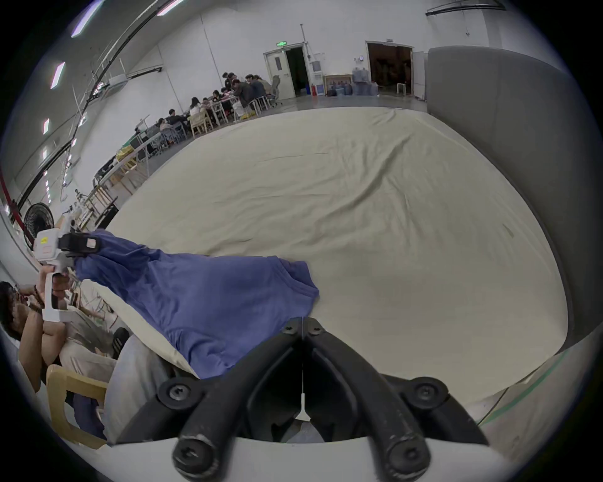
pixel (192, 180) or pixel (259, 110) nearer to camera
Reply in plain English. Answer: For pixel (192, 180) versus pixel (259, 110), closer to the camera is pixel (192, 180).
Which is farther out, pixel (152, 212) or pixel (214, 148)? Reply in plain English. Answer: Between pixel (214, 148) and pixel (152, 212), the one that lies farther from the camera is pixel (214, 148).
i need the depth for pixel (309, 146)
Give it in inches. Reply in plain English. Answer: The distance from the camera to pixel (309, 146) is 22.9 in.
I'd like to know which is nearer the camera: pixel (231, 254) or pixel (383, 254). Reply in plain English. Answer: In the comparison between pixel (231, 254) and pixel (383, 254), the closer to the camera is pixel (383, 254).
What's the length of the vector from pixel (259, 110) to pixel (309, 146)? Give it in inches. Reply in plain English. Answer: The 3D distance between pixel (259, 110) and pixel (309, 146) comes to 193.4 in.
